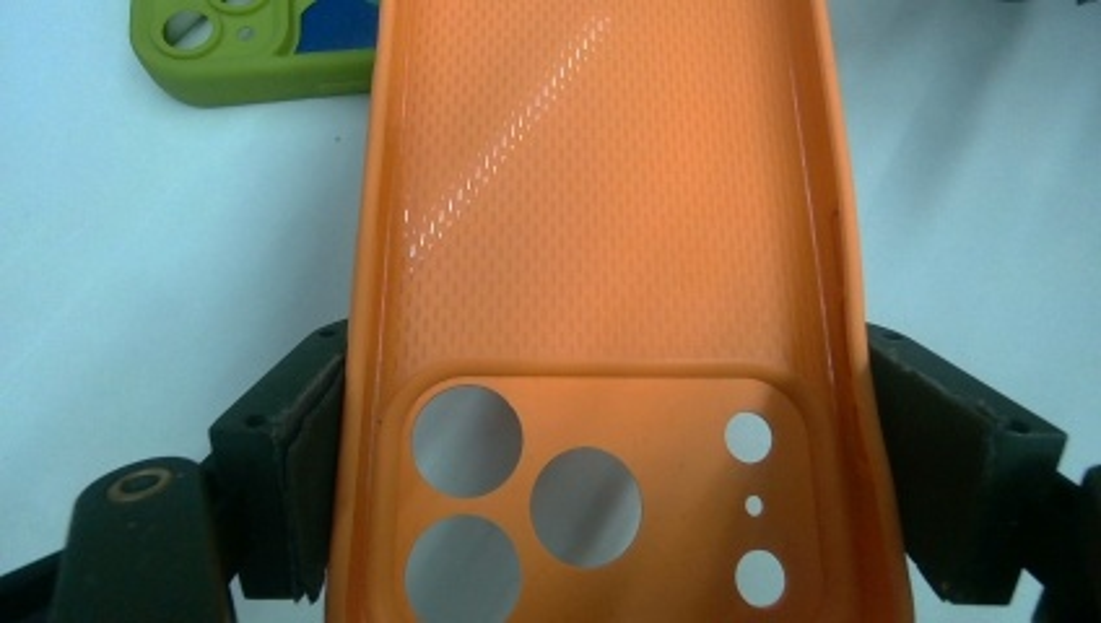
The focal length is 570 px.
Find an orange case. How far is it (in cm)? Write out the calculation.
Pixel: (608, 266)
Edge pixels: (354, 310), (860, 310)
Apparent size = 860 - 354 = 506 px
Real size ≈ 6.9 cm
Depth = focal length × real size / apparent size = 570 × 6.9 / 506 = 7.8 cm
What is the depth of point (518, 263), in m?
0.083
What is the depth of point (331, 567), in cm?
6.9
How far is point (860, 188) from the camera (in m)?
0.166
